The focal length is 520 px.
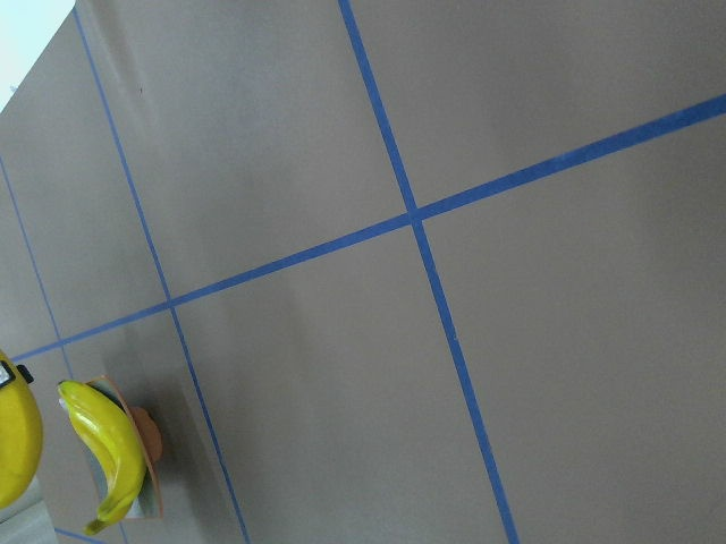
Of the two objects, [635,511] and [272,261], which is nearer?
[635,511]

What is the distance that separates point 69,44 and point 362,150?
1.737 feet

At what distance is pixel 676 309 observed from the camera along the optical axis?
325 millimetres

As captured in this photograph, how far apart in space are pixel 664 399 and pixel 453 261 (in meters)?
0.172

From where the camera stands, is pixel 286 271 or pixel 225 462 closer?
pixel 286 271

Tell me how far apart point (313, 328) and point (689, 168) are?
0.350 m

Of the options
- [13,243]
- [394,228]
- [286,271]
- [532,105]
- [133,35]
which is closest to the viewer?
[532,105]

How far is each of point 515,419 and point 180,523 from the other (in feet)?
2.002

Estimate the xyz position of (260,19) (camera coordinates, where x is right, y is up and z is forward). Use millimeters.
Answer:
(-97, 236, 493)

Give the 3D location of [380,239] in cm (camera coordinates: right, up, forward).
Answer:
(1.5, 2.7, 45.6)

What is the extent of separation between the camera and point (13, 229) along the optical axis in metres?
0.985

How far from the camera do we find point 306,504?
0.593 metres

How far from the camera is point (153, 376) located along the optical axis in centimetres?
75.7

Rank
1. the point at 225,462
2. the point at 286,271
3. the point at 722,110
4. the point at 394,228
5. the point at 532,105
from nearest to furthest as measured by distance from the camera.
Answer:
1. the point at 722,110
2. the point at 532,105
3. the point at 394,228
4. the point at 286,271
5. the point at 225,462

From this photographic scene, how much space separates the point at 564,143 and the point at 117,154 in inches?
23.04

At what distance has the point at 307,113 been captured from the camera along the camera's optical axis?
0.480 m

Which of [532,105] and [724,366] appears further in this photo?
[532,105]

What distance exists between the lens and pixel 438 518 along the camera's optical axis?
47.6 cm

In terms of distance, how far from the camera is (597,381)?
36.4cm

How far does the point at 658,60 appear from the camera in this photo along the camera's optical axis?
1.004 feet

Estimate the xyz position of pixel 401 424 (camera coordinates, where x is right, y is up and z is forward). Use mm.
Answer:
(35, -143, 483)

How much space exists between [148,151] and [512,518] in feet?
1.874

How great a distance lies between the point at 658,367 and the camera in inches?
13.31
